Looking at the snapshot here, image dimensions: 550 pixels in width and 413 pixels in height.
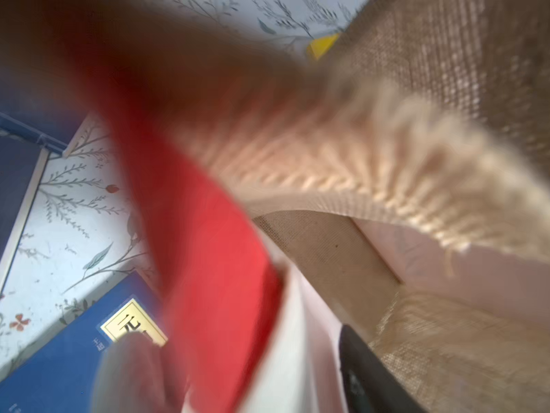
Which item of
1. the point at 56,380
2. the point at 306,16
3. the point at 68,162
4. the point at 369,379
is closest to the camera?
the point at 369,379

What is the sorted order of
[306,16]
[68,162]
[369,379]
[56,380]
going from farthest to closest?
[306,16], [68,162], [56,380], [369,379]

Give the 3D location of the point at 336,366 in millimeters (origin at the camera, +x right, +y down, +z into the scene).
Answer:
(19, 46, 73)

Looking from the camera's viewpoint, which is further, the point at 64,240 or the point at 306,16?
the point at 306,16

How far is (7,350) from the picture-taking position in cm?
16.4

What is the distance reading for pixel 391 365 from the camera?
0.192 metres

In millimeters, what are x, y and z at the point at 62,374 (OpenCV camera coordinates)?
(-162, 119, 167)

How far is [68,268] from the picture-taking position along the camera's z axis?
18.4 centimetres

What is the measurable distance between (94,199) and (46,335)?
0.352ft

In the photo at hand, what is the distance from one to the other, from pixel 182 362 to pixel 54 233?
182 millimetres

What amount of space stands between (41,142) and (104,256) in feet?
0.332

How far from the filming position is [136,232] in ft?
0.676

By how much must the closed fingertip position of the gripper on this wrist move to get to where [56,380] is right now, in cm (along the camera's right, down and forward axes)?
(-16.0, 7.3, 7.0)

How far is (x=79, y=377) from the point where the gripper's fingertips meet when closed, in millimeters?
180

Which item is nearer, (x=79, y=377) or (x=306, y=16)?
(x=79, y=377)

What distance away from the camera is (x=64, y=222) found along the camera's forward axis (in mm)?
187

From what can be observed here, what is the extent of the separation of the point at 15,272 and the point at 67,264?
0.111 ft

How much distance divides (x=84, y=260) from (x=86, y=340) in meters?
0.060

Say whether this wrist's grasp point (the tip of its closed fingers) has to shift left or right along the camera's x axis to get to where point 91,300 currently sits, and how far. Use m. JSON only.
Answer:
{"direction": "left", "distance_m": 0.151}

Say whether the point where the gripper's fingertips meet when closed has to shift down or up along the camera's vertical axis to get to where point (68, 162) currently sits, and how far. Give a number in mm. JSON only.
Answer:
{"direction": "up", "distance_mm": 87}

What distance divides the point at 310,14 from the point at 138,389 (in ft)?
1.282

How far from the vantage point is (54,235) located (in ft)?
0.601

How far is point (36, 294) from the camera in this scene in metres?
0.175

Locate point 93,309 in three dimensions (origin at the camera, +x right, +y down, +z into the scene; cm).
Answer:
(-14.7, 7.8, 17.9)

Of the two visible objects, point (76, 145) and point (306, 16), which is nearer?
point (76, 145)

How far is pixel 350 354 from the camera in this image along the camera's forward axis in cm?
8.1

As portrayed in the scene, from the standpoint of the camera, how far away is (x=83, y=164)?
0.197 meters
